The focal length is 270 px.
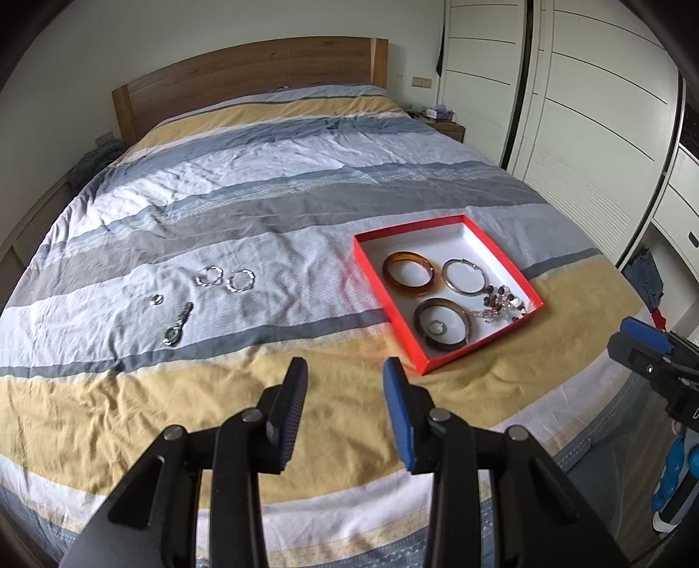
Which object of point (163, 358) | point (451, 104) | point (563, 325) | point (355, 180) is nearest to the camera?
point (163, 358)

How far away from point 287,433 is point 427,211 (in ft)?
1.563

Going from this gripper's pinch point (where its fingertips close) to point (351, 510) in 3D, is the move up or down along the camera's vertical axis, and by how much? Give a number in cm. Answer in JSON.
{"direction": "down", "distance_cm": 15.6}

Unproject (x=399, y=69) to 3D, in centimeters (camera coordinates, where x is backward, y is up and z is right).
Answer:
(-141.2, 163.0, 38.8)

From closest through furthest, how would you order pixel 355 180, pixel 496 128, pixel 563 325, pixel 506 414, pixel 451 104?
1. pixel 506 414
2. pixel 563 325
3. pixel 355 180
4. pixel 496 128
5. pixel 451 104

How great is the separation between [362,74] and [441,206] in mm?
1558

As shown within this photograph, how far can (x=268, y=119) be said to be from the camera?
1.056m

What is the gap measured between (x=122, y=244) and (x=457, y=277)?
66.3 cm

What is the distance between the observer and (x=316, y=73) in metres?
1.283

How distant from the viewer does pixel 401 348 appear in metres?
0.295

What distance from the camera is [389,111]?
1183 millimetres

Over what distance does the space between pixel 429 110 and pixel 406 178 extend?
58.99 inches

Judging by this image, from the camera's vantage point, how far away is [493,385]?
0.261m

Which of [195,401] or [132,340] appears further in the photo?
[132,340]

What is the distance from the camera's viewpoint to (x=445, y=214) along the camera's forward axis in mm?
469

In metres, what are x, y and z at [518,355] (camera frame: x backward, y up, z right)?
(-0.279, -0.076, 0.215)

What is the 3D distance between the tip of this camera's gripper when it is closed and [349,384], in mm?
146

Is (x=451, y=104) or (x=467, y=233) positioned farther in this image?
(x=451, y=104)

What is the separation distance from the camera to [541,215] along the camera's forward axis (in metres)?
0.511

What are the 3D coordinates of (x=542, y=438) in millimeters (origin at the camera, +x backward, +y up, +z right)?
(-202, -158, 215)

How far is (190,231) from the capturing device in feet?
1.446

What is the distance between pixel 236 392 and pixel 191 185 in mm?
604

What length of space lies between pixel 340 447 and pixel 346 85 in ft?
5.686

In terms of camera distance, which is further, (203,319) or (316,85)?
(316,85)

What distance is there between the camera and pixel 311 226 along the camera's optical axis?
441 mm

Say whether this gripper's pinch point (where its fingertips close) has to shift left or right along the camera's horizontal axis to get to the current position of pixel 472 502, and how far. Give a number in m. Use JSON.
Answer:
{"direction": "right", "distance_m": 0.029}

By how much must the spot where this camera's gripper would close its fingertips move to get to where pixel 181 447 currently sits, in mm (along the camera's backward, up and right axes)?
(73, -10, -47)
